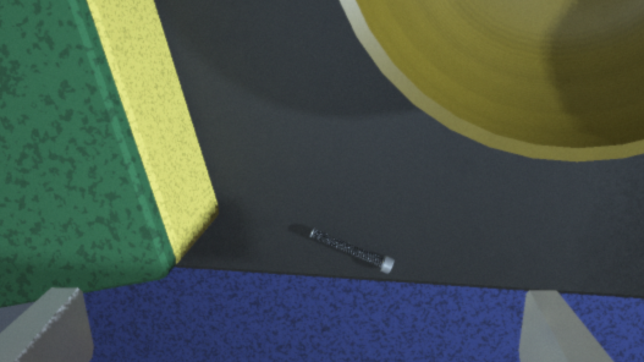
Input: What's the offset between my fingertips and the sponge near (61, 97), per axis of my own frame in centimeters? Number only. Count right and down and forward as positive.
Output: (-4.9, -4.6, 1.0)
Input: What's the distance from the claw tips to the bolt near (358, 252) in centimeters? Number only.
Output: 3.9
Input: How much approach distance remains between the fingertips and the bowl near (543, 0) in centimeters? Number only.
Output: 3.8
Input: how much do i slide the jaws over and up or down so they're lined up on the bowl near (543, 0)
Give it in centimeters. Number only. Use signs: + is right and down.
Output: (5.5, -6.4)
